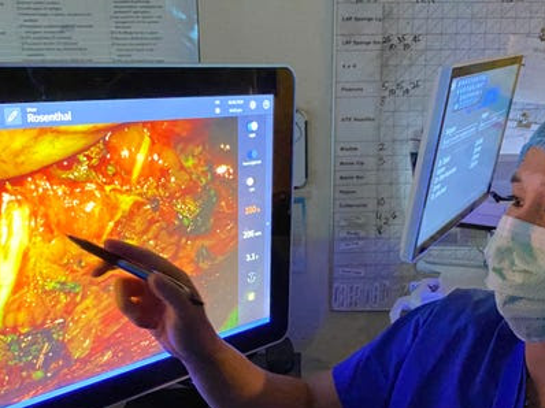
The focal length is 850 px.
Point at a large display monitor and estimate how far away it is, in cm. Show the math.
Position in the image: (458, 149)
Endpoints: (411, 262), (493, 59)
Size in pixels = sqrt((493 - 411)^2 + (262 - 59)^2) = 219 px
True size ≈ 41.6 cm
Distance from the camera = focal length * true size / size in pixels = 850 * 41.6 / 219 = 161.5 cm
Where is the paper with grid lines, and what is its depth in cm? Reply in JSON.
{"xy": [400, 85], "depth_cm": 209.3}
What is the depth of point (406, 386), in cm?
127.6
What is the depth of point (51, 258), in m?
0.965
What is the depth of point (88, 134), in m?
0.954
